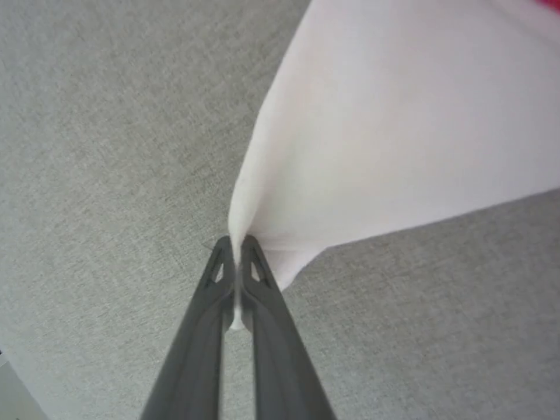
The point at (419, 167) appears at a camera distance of 97mm.
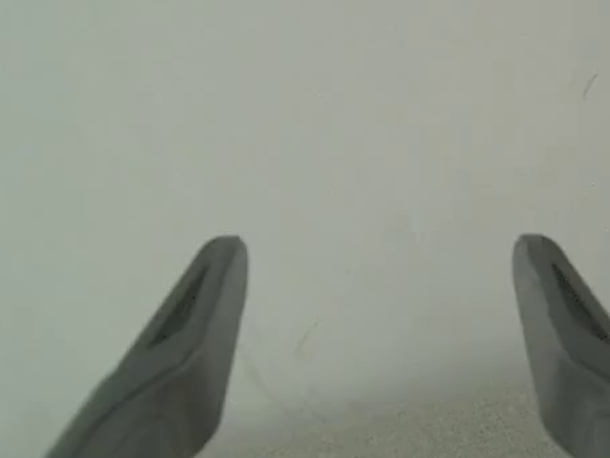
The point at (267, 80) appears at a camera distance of 355mm.
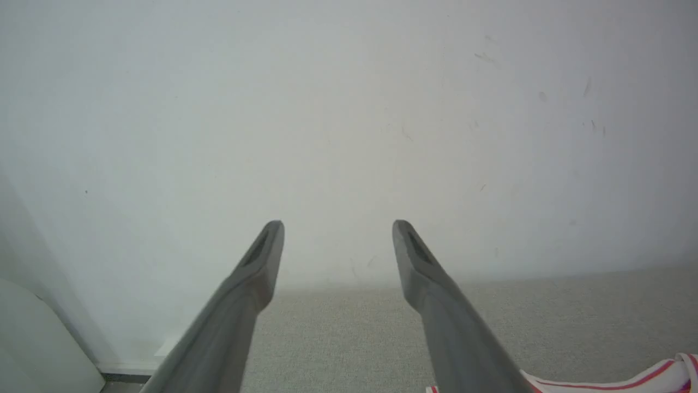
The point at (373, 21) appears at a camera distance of 376mm.
